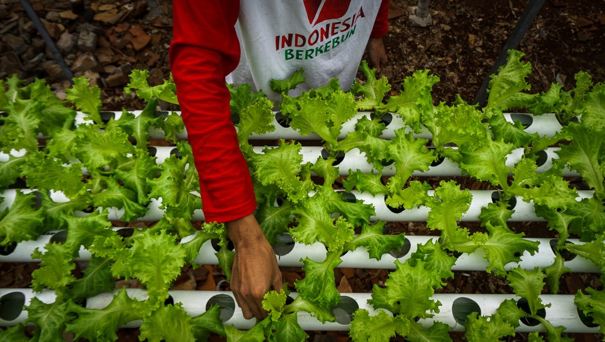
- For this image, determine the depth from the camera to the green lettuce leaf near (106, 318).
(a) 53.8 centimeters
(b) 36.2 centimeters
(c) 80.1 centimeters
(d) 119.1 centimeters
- c
